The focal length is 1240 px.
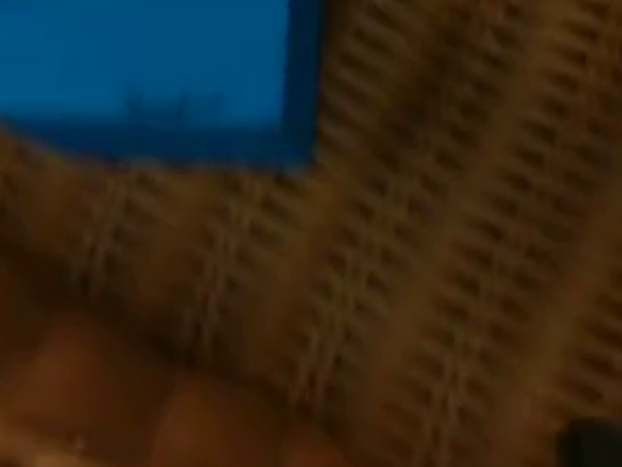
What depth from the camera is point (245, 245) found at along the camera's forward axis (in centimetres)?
25.4

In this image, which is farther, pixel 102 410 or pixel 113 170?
pixel 113 170

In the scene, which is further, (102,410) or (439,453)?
(439,453)

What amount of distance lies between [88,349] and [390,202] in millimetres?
65

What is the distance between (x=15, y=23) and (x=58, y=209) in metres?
0.058

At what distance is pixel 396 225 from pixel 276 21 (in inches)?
2.49

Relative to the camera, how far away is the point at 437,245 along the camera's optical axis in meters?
0.251

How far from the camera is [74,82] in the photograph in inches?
8.09

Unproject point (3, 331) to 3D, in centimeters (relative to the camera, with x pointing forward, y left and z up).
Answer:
(22.7, 5.4, -1.7)

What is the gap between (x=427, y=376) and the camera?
0.813ft

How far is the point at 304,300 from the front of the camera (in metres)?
0.252

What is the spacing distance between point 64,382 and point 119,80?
5.4 centimetres

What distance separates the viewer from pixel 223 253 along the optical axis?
9.99 inches

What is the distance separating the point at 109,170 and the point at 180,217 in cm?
1.8

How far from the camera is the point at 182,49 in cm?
20.3

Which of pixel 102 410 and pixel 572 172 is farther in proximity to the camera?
pixel 572 172

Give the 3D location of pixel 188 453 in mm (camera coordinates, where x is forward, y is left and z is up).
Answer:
(215, 21, -37)

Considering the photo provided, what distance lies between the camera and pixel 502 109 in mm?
253

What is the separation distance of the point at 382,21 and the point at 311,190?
0.039 meters

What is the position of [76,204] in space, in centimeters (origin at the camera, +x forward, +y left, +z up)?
(25.7, 4.7, 0.6)

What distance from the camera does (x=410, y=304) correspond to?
25.0 centimetres
